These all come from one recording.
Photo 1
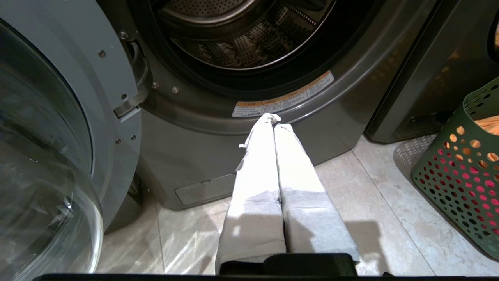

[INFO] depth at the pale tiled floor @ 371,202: 0.778 metres.
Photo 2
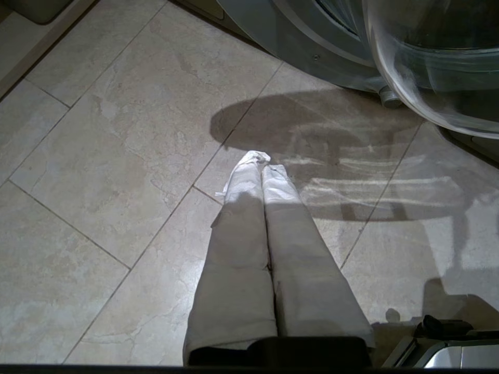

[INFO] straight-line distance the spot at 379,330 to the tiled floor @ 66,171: 0.727 metres.
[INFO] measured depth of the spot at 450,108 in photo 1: 0.784 metres.
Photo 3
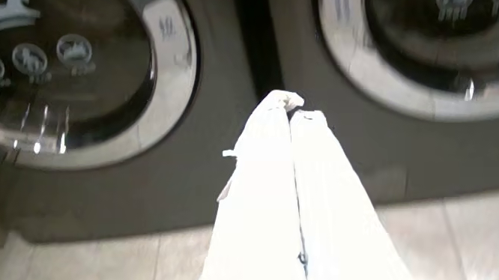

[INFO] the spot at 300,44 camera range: 0.789 metres.
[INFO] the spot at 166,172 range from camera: 1.019 metres.
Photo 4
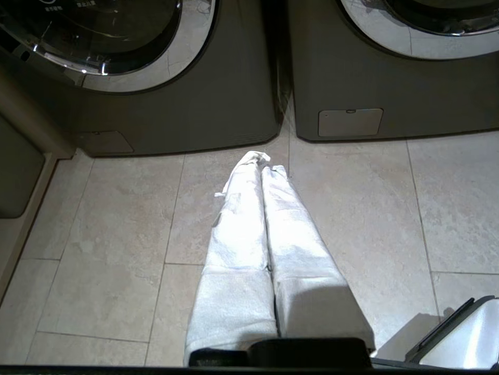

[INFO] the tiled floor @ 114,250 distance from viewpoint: 0.985 metres.
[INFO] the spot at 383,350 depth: 0.755 metres.
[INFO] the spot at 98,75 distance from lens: 0.797 metres.
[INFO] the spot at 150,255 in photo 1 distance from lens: 0.696 metres.
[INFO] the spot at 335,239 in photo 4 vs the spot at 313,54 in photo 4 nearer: The spot at 313,54 in photo 4.
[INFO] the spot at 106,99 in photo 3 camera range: 0.862 metres.
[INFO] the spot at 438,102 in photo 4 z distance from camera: 0.874 metres.
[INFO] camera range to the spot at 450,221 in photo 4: 0.874 metres.
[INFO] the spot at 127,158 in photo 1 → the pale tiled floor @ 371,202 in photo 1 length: 0.703 metres.
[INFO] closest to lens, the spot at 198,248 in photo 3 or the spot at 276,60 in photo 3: The spot at 276,60 in photo 3.
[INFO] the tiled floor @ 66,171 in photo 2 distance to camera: 0.722 metres.
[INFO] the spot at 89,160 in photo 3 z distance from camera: 0.956 metres.
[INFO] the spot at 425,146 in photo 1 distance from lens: 0.893 metres.
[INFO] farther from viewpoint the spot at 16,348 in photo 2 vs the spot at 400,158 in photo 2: The spot at 400,158 in photo 2.
